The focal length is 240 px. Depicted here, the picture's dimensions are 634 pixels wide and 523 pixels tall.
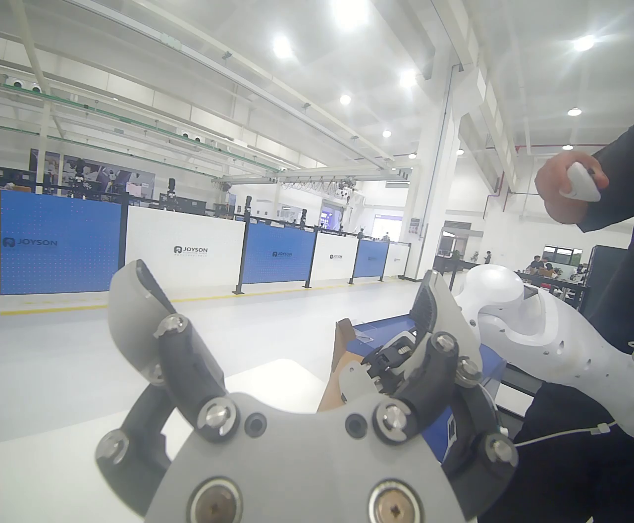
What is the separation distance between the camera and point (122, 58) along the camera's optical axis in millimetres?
4195

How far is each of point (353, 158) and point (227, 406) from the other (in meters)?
8.43

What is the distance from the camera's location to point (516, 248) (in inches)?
266.66

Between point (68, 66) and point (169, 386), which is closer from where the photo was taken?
point (169, 386)

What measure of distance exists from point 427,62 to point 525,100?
2.72 metres

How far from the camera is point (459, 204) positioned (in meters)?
7.60

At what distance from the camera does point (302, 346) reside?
7.671 ft

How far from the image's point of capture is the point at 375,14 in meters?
3.73

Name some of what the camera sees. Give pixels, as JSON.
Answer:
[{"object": "carton", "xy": [341, 356]}]

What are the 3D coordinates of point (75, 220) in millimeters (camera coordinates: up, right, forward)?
(410, -2356, 2261)

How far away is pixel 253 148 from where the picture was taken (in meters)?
6.88

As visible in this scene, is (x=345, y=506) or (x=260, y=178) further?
(x=260, y=178)

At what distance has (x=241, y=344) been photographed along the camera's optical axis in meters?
2.22

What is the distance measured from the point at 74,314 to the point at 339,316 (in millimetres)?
2973

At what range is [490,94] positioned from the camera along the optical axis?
17.435 ft

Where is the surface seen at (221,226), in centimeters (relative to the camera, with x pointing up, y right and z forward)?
(47.7, -119.5, 324.1)

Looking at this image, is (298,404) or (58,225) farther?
(58,225)

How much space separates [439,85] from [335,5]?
3.17m
